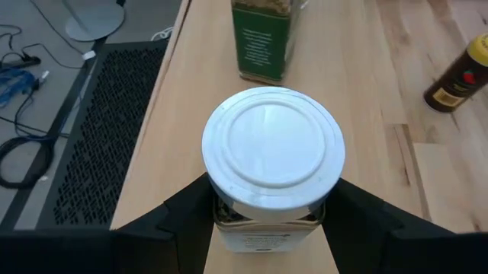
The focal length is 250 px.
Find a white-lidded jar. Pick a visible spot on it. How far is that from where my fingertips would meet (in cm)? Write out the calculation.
Where the fingertips would meet: at (268, 182), depth ≈ 11.0 cm
White-lidded jar: at (273, 151), depth ≈ 7.7 cm
Forward = object depth − fingertip depth = 7.7 − 11.0 = -3.3 cm
Right of the fingertips ≈ -0.2 cm
Down from the fingertips ≈ -1.5 cm
Straight-line distance = √(forward² + right² + down²) = √((-3.3)² + (-0.2)² + (-1.5)²) = 3.6 cm
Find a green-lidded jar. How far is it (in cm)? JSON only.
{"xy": [264, 18], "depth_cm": 16.6}
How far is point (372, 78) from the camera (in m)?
0.411
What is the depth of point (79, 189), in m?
0.534
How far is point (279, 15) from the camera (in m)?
0.162
